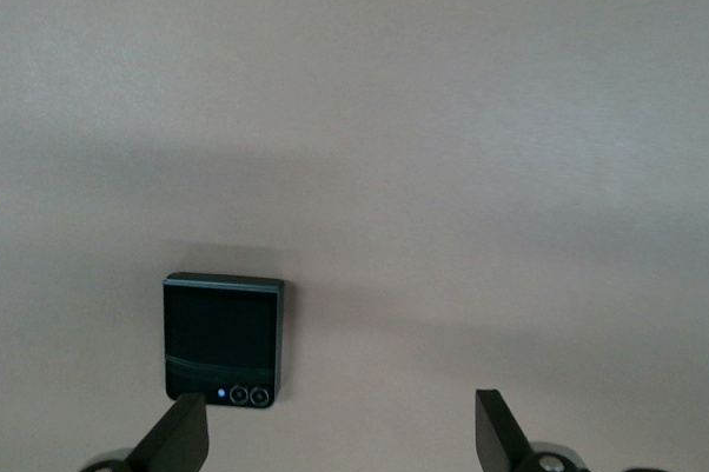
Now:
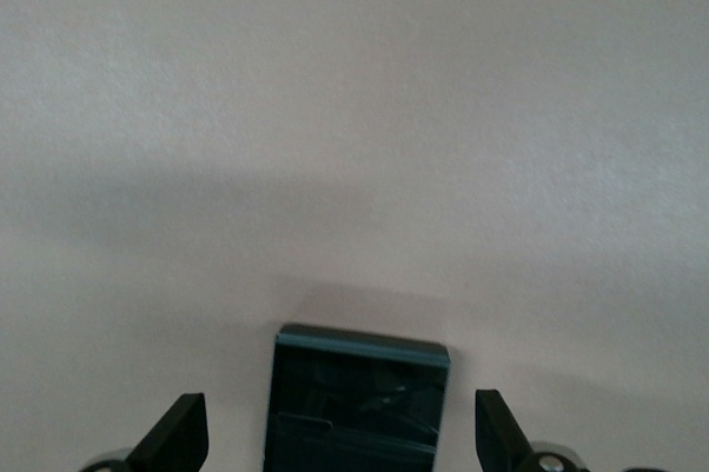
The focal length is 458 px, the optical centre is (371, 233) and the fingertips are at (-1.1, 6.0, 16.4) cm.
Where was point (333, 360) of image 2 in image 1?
[203, 294]
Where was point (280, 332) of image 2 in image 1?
[167, 277]
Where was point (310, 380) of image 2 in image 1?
[189, 308]
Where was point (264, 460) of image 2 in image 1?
[165, 368]
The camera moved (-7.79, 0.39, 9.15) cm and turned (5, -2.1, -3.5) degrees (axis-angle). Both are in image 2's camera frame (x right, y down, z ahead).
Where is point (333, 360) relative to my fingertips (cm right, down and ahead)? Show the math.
In image 1: (203, 294)
Lens distortion: small
With the camera's turn undone = (203, 294) rotated by (-5, 2.1, 3.5) degrees = (215, 324)
Shift in x = 215 - 333 = -118 px
Pixels from centre = 215 - 371 = -156 px
Depth = (focal length * move right - pixels from centre * move ahead) / shift = (458 * (-7.79) - (-156) * 9.15) / (-118) = (-3567.82 - (-1427.4)) / (-118) = -2140.42 / (-118) = 18.1 cm
Right of the camera = (x - centre x) * depth / focal length = (333 - 371) * 18.1 / 458 = -1.5 cm
Down from the camera = (y - centre y) * depth / focal length = (360 - 233) * 18.1 / 458 = 5.0 cm
From the fingertips = (right, down, depth) - fingertips = (-1.5, 5.0, 18.1) - (-1.1, 6.0, 16.4) = (-0.4, -1.0, 1.7) cm
Between the fingers? no
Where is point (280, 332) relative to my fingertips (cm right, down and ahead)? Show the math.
In image 1: (167, 277)
Lens distortion: small
With the camera's turn undone = (167, 277) rotated by (-5, 2.1, 3.5) degrees = (181, 305)
Shift in x = 181 - 280 = -99 px
Pixels from centre = 181 - 371 = -190 px
Depth = (focal length * move right - pixels from centre * move ahead) / shift = (458 * (-7.79) - (-190) * 9.15) / (-99) = (-3567.82 - (-1738.5)) / (-99) = -1829.32 / (-99) = 18.5 cm
Right of the camera = (x - centre x) * depth / focal length = (280 - 371) * 18.5 / 458 = -3.7 cm
Down from the camera = (y - centre y) * depth / focal length = (332 - 233) * 18.5 / 458 = 4.0 cm
From the fingertips = (right, down, depth) - fingertips = (-3.7, 4.0, 18.5) - (-1.1, 6.0, 16.4) = (-2.6, -2.0, 2.1) cm
Between the fingers? no
